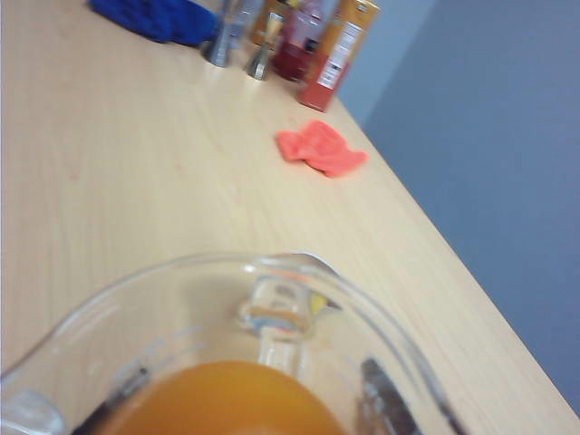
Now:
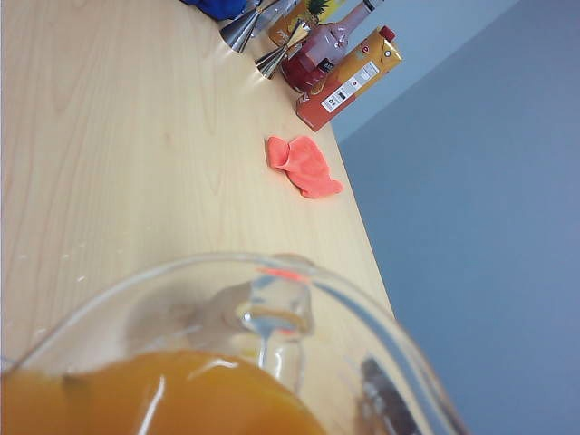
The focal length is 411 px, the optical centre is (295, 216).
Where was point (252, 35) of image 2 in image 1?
[233, 46]
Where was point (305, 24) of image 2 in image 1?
[274, 14]
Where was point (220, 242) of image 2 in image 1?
[256, 245]
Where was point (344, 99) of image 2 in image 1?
[339, 69]
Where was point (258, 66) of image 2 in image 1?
[248, 72]
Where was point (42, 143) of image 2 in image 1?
[66, 211]
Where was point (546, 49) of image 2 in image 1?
out of view
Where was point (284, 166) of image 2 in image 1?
[299, 155]
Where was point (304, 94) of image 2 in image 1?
[300, 81]
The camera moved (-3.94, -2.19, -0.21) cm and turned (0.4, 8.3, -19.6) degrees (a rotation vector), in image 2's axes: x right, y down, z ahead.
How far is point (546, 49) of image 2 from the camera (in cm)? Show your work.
Same point in image 1: out of view, so can't triangulate
Depth by eye ≈ 185.8 cm
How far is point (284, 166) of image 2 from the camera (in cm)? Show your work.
Same point in image 1: (299, 155)
Lens distortion: small
Corrected for the turn = (299, 155) rotated by (-0.4, -8.3, 19.6) degrees = (260, 152)
Shift in x = 260 − 284 = -24 px
Pixels from centre = 260 − 295 = -35 px
Depth = (focal length × move right − pixels from centre × move ahead) ÷ shift = (411 × (-3.94) − (-35) × (-0.21)) ÷ (-24) = (-1619.34 − 7.35) ÷ (-24) = -1626.69 ÷ (-24) = 67.8 cm
